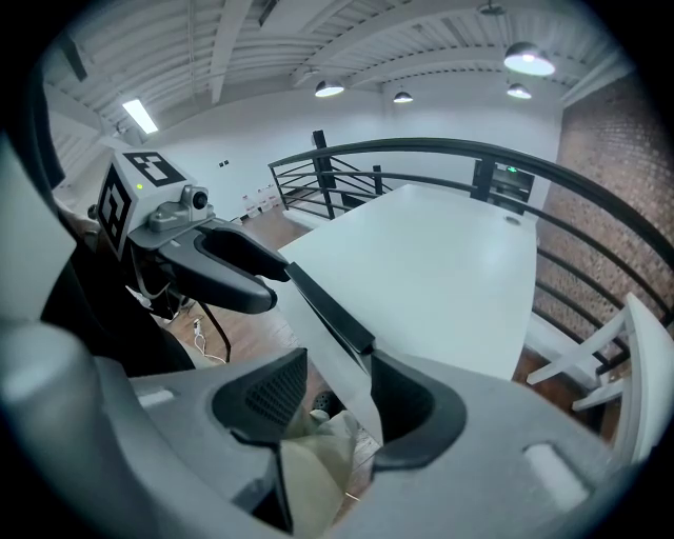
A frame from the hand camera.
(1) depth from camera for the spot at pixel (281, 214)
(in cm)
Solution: 301.4
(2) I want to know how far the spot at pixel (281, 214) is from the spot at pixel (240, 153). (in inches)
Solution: 63.1
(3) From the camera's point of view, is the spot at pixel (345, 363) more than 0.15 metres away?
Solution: Yep.
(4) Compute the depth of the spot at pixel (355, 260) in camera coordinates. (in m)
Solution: 0.374
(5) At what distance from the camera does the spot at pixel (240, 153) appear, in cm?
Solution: 250.4
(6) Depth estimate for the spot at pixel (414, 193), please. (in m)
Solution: 0.616
